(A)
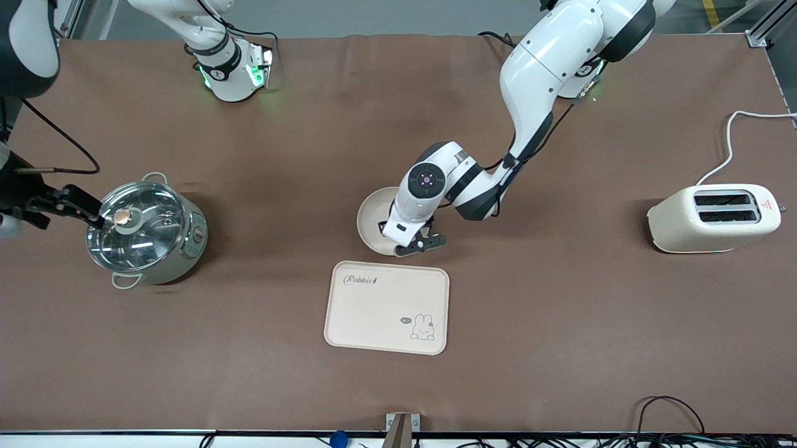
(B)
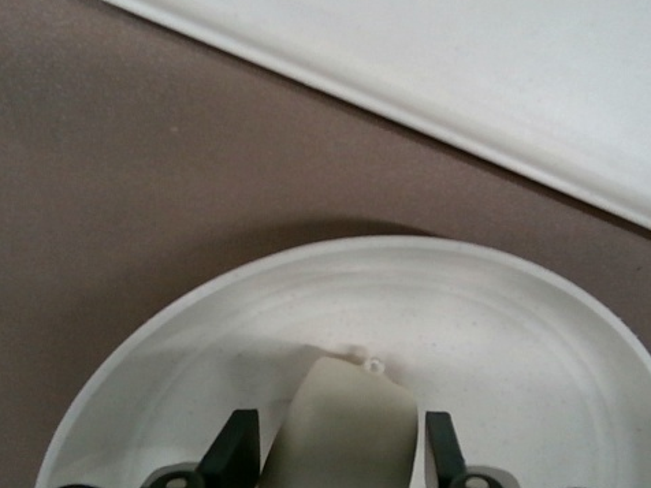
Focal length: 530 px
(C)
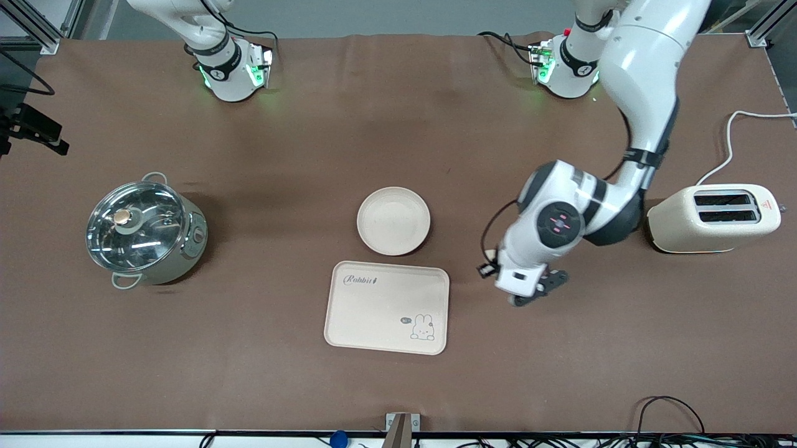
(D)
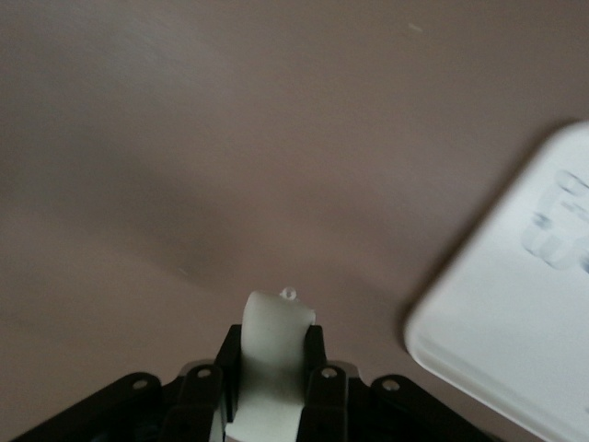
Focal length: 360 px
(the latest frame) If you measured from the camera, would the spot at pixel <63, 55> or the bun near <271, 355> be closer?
the bun near <271, 355>
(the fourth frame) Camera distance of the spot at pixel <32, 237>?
~27.3 centimeters
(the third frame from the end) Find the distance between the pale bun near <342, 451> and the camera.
~13.7 centimeters
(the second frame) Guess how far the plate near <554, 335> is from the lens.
~15.5 centimeters
